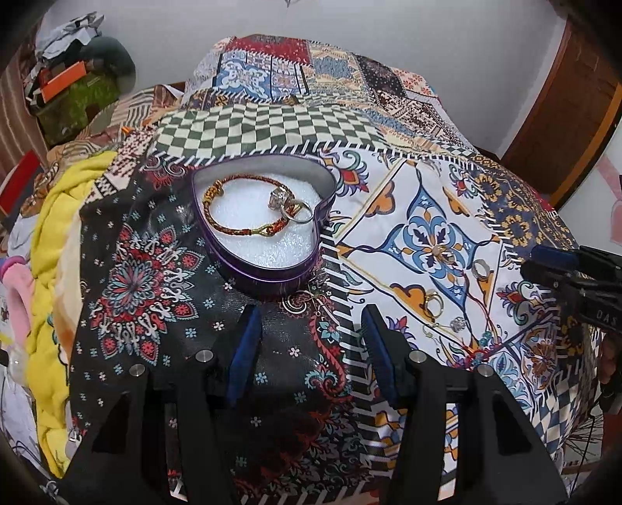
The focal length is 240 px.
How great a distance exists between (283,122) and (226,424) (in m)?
0.256

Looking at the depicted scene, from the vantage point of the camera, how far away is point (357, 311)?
5.69 inches

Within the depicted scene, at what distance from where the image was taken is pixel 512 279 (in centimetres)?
17.0

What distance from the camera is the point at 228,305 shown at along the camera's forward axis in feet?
0.434

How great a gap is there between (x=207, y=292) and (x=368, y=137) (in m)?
0.209

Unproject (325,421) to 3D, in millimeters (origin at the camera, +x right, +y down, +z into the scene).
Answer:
(7, 88, 99)

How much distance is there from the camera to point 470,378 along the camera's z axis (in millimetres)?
61

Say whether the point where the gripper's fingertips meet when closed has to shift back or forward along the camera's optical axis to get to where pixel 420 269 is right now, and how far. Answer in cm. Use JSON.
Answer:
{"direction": "forward", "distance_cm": 4.2}

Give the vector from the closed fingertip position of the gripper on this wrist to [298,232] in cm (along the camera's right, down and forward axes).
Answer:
(-0.8, -4.5, 1.1)

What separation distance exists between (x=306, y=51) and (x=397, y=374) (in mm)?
771

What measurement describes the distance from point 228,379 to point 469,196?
0.275 metres

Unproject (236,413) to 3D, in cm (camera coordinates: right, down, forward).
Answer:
(-3.7, 8.1, 9.3)

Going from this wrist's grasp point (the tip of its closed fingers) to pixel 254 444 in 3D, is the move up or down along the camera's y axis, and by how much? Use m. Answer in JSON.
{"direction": "down", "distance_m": 0.061}

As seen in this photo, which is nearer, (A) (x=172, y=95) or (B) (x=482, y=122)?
(A) (x=172, y=95)

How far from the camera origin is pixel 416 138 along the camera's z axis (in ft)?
0.872

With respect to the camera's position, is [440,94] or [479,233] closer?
[479,233]

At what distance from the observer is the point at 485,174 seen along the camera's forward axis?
0.243 metres

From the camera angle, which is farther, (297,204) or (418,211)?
(418,211)

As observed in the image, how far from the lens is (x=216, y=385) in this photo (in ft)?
0.210

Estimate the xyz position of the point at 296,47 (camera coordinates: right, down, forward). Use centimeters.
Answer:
(-4.5, -59.6, 51.2)

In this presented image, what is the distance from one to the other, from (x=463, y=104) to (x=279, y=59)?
161.5cm

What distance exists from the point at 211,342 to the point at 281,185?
0.362 feet

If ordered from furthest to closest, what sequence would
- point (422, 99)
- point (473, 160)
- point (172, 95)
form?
point (172, 95)
point (422, 99)
point (473, 160)

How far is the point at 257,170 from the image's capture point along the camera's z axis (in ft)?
0.540

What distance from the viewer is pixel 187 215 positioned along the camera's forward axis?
16.3 centimetres

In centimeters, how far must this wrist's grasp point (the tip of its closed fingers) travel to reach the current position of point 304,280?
2.1

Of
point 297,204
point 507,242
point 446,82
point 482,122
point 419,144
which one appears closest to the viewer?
point 297,204
